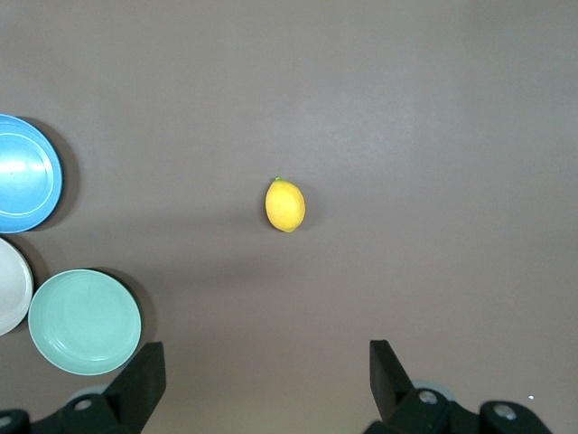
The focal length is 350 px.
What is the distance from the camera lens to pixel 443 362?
65.2 centimetres

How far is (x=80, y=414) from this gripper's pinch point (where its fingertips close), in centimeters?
8.2

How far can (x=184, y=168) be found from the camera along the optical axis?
59.9 centimetres

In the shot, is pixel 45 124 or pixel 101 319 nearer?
pixel 45 124

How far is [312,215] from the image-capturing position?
612mm

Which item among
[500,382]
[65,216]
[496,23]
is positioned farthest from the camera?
[500,382]

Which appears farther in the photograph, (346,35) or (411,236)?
(411,236)

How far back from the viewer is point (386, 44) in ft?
1.86

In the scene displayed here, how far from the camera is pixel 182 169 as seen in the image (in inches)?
23.61

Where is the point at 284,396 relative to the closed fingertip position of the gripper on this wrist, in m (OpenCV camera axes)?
(-0.001, 0.280, 0.500)

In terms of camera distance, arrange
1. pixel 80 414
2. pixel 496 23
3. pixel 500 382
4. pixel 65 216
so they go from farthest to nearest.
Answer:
pixel 500 382, pixel 65 216, pixel 496 23, pixel 80 414

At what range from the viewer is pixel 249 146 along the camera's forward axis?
594mm

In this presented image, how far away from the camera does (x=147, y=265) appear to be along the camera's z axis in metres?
0.63

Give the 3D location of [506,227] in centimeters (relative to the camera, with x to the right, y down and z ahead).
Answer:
(38.0, 1.6, 61.2)

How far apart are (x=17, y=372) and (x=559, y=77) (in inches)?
43.28

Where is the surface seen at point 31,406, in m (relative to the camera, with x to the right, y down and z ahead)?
(-0.501, 0.362, 0.668)

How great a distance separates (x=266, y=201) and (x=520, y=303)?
49.9cm

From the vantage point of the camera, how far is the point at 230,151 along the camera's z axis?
59.5 centimetres

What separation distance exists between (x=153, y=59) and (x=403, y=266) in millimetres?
553

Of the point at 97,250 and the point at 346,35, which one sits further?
the point at 97,250

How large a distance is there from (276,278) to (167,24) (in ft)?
1.51

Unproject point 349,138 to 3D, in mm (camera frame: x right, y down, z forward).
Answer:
(99, -134, 591)

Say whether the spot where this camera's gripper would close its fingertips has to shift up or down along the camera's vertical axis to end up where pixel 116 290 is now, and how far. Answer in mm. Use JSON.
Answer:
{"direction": "down", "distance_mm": 69}

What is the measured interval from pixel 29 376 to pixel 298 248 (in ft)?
1.87

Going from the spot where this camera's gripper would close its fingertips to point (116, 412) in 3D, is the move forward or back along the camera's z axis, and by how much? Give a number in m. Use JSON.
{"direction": "back", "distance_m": 0.054}

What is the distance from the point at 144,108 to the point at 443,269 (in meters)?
0.59

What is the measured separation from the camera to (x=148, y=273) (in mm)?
628
